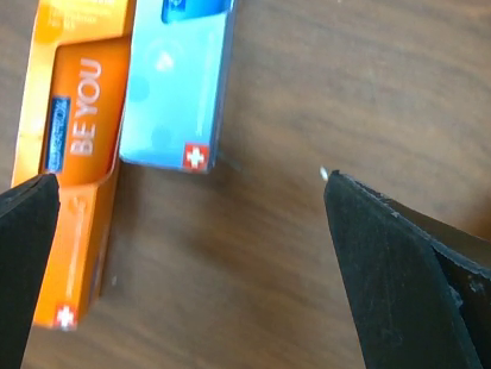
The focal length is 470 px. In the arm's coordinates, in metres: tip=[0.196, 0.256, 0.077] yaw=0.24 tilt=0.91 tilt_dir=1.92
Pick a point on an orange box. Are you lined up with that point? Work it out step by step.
Orange box: pixel (75, 82)
Where the gripper would land, going straight down: (206, 174)
Gap right in the image ≈ -0.054 m
Gap up in the image ≈ 0.039 m
Image right, in the arm's axes = (cos(yaw), sin(yaw)) = (cos(0.24), sin(0.24)) = (0.971, 0.238)
Image up, in the arm's axes = (-sin(yaw), cos(yaw)) = (-0.238, 0.971)
Move = gap right * image right + gap up * image up = -0.054 * (0.971, 0.238) + 0.039 * (-0.238, 0.971) = (-0.062, 0.025) m
Goal = tip + move = (0.196, 0.256) + (-0.062, 0.025) = (0.134, 0.281) m
Distance to move = sqrt((-0.062)^2 + 0.025^2) = 0.067 m
Lined up (within 0.02 m)? 0.067 >= 0.02, so no
